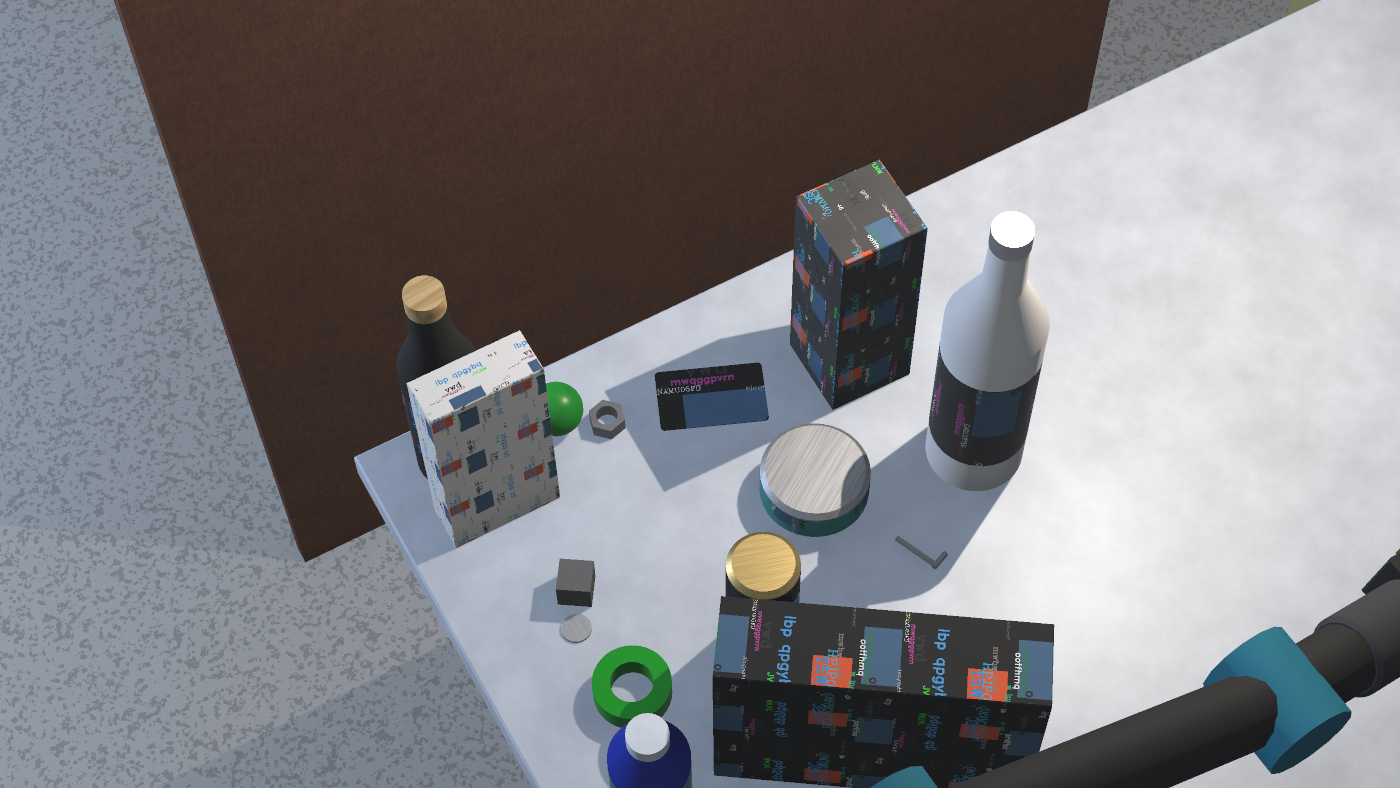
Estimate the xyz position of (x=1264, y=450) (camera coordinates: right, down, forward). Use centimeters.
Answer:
(44.1, 4.4, 188.3)

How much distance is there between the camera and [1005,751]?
65.26 inches

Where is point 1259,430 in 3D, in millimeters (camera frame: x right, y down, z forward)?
(440, 29, 1892)

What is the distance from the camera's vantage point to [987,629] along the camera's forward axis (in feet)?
5.30

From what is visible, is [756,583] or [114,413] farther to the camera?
[114,413]

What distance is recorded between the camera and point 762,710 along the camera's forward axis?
5.375ft

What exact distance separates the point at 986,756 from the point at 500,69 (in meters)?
0.86

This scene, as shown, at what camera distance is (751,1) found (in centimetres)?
232.3

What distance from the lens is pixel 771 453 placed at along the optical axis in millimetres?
1846

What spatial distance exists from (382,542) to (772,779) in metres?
1.09

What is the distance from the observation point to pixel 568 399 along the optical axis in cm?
186.7

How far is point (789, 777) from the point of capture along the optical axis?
1737 mm

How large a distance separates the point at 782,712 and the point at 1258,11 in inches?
70.09

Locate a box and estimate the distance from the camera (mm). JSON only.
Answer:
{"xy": [874, 693], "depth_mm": 1596}

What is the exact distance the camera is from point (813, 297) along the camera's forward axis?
5.990ft

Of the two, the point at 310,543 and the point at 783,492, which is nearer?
the point at 783,492

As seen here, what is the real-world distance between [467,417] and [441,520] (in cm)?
17.5

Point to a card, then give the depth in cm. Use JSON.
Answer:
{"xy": [711, 396], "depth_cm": 191.2}

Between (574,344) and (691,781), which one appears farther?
(574,344)
